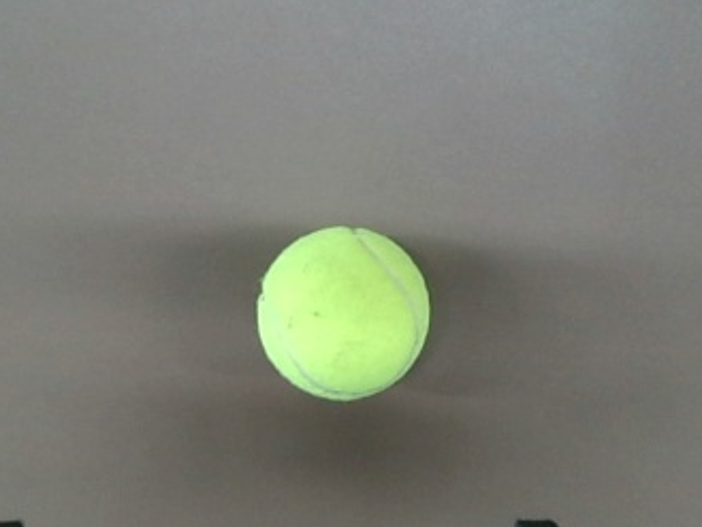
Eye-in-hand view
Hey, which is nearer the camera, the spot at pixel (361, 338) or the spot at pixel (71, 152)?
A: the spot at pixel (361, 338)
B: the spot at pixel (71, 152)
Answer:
A
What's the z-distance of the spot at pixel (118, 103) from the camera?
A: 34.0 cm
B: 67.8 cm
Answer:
A
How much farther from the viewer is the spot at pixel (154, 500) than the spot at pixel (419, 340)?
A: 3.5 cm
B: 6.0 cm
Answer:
B
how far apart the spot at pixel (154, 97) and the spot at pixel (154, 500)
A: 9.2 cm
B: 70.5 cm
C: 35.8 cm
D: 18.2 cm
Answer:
D
